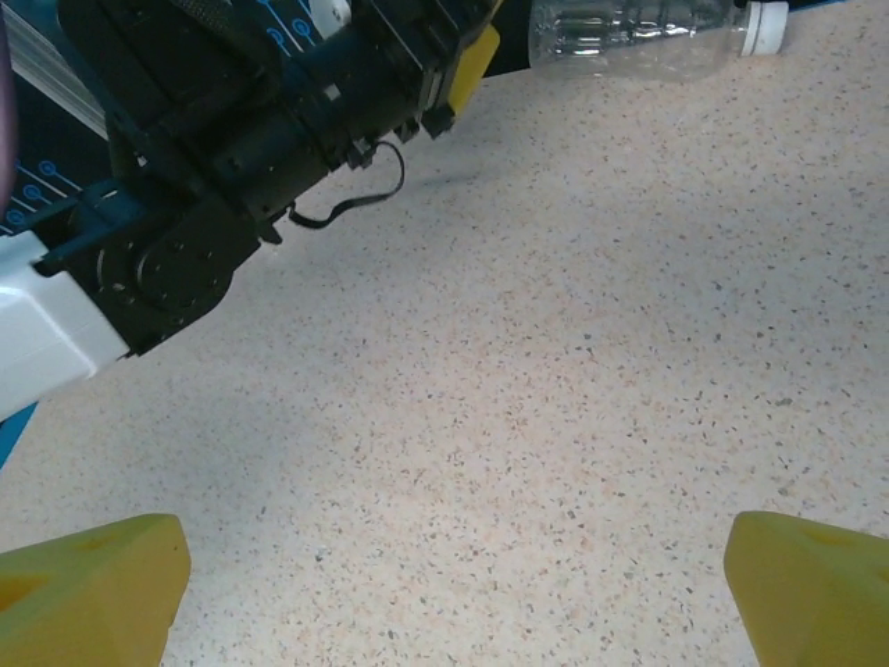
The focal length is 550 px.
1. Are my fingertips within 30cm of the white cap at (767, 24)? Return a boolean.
False
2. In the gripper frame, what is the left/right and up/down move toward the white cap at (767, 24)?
Right by 19.9cm, then up by 10.0cm
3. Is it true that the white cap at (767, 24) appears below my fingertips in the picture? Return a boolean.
False
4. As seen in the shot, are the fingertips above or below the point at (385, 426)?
Below
